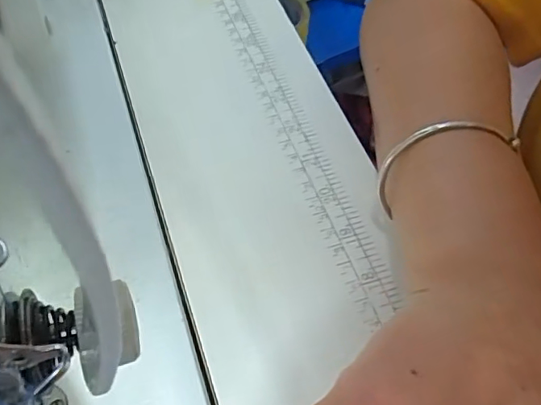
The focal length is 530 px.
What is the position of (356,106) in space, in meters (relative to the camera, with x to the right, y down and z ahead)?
(0.166, -0.191, 1.057)

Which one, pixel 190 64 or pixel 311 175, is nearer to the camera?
pixel 311 175

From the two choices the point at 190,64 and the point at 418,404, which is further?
the point at 190,64

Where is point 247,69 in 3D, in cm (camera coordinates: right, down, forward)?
(-1.6, -8.6, 33.6)

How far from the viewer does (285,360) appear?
24.4 centimetres

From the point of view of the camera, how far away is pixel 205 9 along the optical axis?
36.3 centimetres

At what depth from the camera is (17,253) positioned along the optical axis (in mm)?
257

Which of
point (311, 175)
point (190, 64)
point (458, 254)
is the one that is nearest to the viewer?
point (458, 254)

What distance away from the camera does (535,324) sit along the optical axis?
0.632 feet

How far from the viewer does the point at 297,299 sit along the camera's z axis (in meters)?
0.262

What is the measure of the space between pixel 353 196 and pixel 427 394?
0.138 meters

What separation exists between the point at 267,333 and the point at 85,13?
0.255m

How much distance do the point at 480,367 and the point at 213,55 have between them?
24.4 cm

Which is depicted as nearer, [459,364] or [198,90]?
[459,364]

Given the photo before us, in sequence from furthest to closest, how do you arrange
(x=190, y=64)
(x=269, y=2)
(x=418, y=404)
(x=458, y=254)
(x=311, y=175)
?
(x=269, y=2)
(x=190, y=64)
(x=311, y=175)
(x=458, y=254)
(x=418, y=404)

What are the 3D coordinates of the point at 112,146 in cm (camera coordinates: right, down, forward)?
(-9.3, -3.3, 29.9)

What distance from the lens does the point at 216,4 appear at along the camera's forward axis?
0.366 meters

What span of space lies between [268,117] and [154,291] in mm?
126

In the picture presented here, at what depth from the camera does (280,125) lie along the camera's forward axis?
1.031 feet

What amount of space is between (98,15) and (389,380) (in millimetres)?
303

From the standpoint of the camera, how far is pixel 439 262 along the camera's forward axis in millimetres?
206

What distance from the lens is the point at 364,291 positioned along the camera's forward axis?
0.867 feet

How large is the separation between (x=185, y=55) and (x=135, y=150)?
3.15 inches
